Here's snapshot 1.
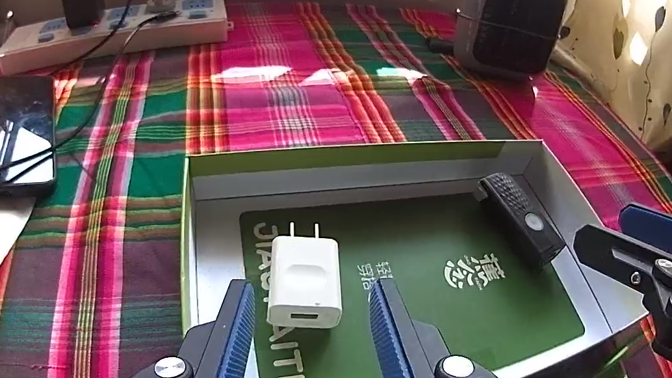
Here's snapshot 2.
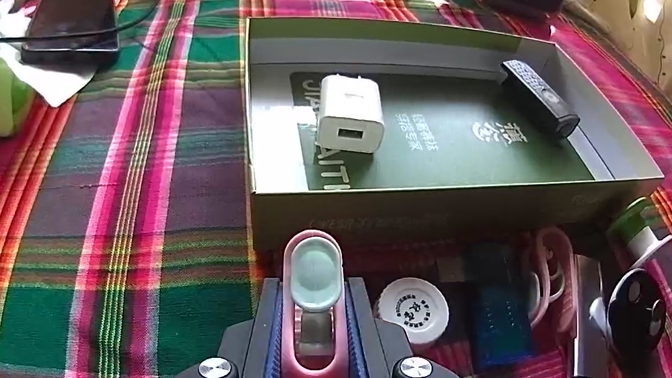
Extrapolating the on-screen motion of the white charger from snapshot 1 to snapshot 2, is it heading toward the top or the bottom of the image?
The top
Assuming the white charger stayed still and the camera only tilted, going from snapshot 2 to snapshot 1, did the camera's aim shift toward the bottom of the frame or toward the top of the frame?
Toward the top of the frame
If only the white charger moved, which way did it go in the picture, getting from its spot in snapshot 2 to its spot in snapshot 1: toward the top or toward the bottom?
Toward the bottom
